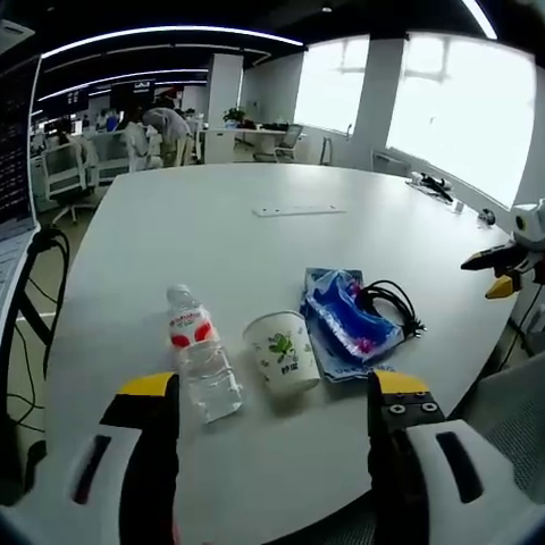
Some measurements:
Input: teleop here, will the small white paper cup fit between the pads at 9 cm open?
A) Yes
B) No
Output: A
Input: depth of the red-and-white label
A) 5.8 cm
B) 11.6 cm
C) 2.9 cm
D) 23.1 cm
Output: D
